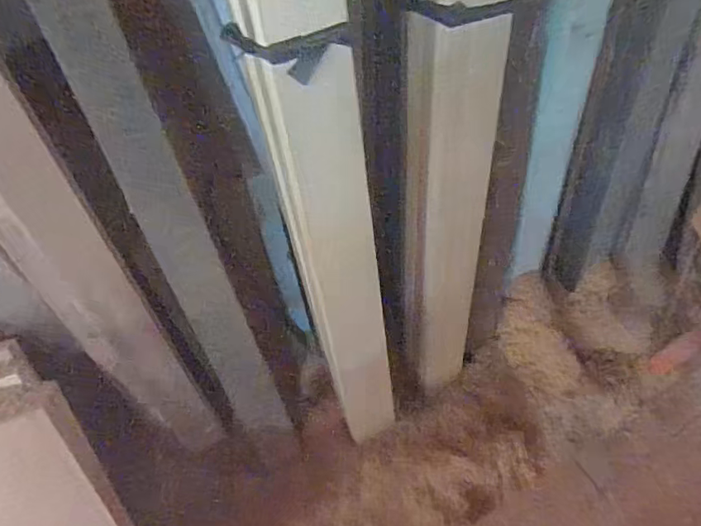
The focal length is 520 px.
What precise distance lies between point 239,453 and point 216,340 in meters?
0.25

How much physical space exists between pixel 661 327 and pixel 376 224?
2.942 feet

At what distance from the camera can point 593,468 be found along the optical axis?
1.23 meters

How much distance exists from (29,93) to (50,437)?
1.634ft

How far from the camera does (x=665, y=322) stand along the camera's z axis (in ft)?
4.63

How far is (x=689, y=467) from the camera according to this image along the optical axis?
121.1 centimetres

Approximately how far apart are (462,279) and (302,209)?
1.393 ft

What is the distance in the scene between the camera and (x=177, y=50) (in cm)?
79.3

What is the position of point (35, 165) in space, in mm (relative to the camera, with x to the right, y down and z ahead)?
(-426, -132, 711)

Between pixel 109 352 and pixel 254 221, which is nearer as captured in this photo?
pixel 109 352

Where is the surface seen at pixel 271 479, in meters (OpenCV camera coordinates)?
(-0.168, 0.459, 1.113)

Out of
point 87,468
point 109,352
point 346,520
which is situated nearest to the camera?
point 87,468

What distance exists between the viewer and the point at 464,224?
961 mm

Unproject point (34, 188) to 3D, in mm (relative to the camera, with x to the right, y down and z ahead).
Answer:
(-433, -102, 718)

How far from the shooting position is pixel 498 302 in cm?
129.0

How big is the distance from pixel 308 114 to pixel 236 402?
26.50 inches

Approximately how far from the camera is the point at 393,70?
3.033 ft

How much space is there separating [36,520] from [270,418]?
1.504ft

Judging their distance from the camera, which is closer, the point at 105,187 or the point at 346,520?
the point at 105,187

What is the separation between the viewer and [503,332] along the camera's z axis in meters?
1.31

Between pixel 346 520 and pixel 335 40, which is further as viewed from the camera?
pixel 346 520

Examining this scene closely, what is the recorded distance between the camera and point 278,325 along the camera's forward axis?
1210mm

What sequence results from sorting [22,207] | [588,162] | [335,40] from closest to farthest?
[335,40]
[22,207]
[588,162]
